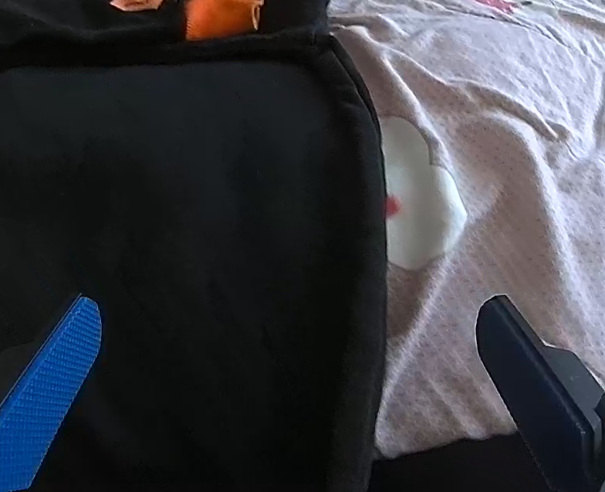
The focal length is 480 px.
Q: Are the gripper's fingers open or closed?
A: They are open, with a wide gap between them.
Q: I want to know how far point column 537, row 304 is from the camera. (in m)
A: 0.183m.
Q: Please tell me the depth of the lilac printed sheet at column 562, row 93 as seen from the camera. (in m)
A: 0.260m.
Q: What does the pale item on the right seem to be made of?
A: It seems to be made of soft fabric.
Q: What's the distance to point column 495, row 481 from the camera position, in m?
A: 0.159m.
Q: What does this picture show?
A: A gripper's two fingers are held over a black item with a raised edge, which lies on a pale, patterned cloth with a white shape on it.
Q: What distance is point column 539, row 195 from the camera at, in m?
A: 0.207m.
